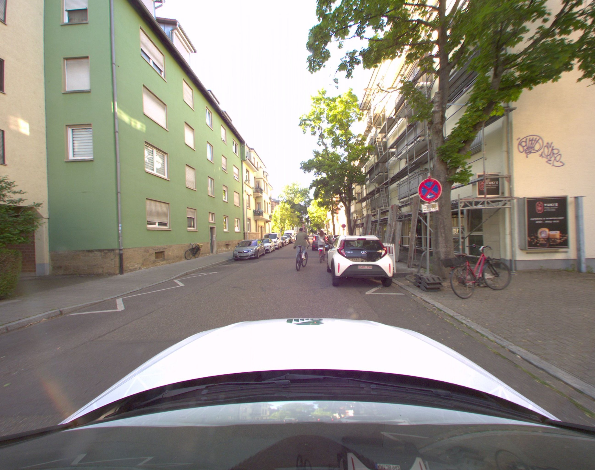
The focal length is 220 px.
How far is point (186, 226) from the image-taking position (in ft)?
49.6

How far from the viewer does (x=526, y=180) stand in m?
7.12

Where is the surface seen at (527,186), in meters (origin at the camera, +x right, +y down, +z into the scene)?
(7.21, -1.50, 7.11)

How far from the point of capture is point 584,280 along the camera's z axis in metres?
5.40

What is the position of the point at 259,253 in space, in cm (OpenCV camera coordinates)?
(-314, 148, 1649)

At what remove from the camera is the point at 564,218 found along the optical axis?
22.3 feet

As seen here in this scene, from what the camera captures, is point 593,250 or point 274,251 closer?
point 593,250

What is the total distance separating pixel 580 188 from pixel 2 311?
1620 centimetres

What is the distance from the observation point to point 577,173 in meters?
7.03

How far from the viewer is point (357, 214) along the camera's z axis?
102ft

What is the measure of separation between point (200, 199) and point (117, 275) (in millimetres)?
8810

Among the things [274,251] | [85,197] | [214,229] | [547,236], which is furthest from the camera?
[274,251]

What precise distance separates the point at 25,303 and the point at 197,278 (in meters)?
4.33

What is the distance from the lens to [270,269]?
10169mm

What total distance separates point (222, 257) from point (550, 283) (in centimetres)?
1692

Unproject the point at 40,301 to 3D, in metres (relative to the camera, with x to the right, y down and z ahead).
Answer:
(-7.04, 1.81, 6.01)

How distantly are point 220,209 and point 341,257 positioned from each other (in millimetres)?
17338

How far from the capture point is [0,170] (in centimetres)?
825

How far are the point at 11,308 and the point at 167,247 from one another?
7.83 metres

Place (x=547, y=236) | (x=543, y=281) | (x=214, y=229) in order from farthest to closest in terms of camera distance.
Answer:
1. (x=214, y=229)
2. (x=547, y=236)
3. (x=543, y=281)

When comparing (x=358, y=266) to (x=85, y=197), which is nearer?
(x=358, y=266)

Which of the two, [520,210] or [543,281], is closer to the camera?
[543,281]

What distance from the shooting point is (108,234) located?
9.69 metres
